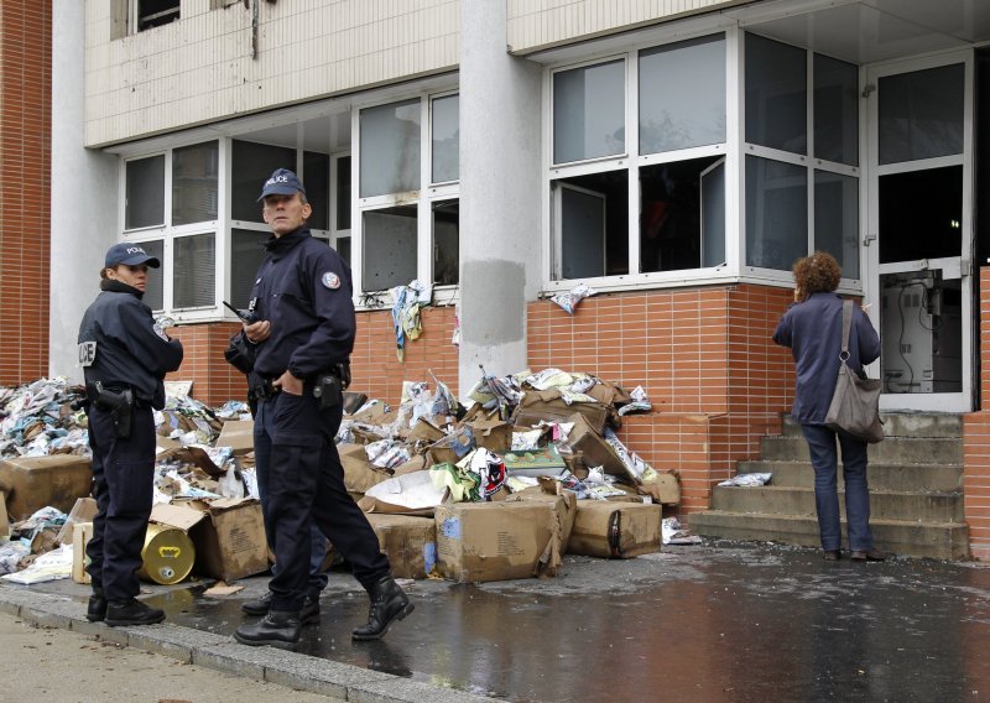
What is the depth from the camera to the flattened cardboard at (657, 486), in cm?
988.3
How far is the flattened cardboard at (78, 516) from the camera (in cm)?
891.4
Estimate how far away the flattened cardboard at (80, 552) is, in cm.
778.1
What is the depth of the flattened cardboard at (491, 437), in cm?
941.4
